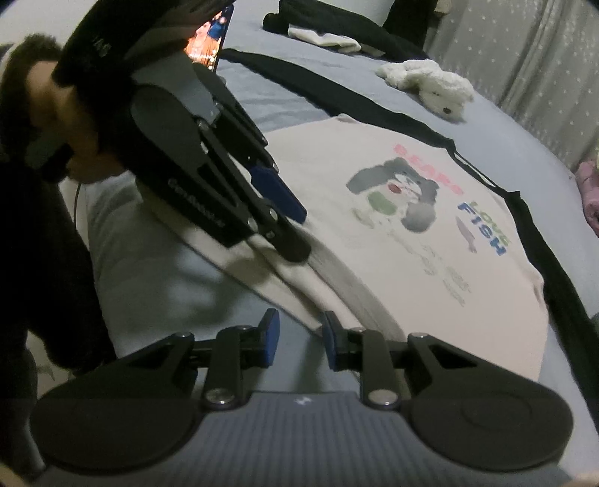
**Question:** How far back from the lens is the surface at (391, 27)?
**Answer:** 182.2 centimeters from the camera.

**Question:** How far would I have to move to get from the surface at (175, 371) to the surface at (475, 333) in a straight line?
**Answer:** Looks like 22.1 centimeters.

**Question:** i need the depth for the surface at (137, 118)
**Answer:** About 8.3 centimeters from the camera.

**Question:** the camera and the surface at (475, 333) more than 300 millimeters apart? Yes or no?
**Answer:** no

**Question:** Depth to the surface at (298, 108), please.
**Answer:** Somewhere near 36.6 centimeters.

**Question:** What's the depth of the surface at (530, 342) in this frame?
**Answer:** It's 19.0 centimeters away.

